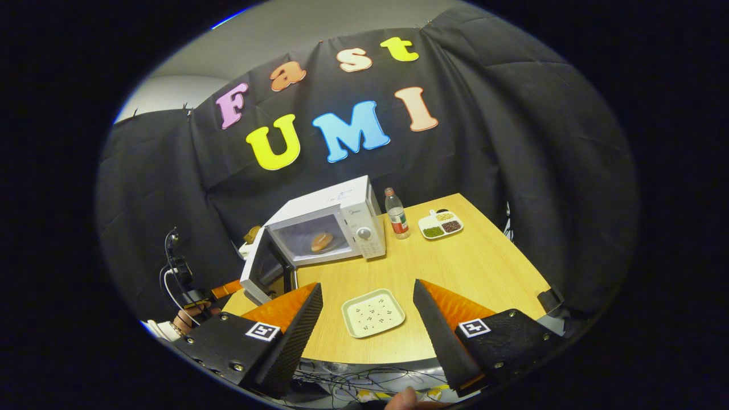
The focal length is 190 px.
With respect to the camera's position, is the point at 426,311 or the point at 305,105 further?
the point at 305,105

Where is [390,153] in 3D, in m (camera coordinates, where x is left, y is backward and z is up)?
(-0.126, -0.850, 0.312)

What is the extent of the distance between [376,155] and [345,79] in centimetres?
50.9

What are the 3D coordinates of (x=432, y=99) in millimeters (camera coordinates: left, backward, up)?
(-348, -729, 646)

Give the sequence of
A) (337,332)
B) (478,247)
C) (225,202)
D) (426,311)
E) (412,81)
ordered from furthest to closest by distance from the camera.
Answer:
(225,202)
(412,81)
(478,247)
(337,332)
(426,311)

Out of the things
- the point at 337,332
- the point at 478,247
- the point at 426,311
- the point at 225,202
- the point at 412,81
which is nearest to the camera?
the point at 426,311

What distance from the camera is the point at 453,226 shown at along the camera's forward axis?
606 mm

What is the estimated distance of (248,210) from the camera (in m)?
0.961

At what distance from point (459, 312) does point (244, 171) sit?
114.8 centimetres

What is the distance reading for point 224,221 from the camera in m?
0.922

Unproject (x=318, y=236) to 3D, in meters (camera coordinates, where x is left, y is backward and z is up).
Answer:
(0.190, -0.716, -0.127)

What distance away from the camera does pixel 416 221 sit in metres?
0.761

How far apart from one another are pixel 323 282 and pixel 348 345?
0.292m

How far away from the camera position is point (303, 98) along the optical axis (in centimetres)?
74.1

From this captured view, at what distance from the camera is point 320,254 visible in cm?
68.6

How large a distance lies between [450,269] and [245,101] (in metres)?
1.375

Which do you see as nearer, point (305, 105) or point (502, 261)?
point (502, 261)

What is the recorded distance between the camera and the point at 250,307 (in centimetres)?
53.1

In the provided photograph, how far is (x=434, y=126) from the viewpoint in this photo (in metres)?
0.788

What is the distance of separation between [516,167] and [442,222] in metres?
0.438

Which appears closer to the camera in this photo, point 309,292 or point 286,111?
point 309,292

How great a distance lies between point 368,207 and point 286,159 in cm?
61.7

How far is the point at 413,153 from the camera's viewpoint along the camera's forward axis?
844 millimetres
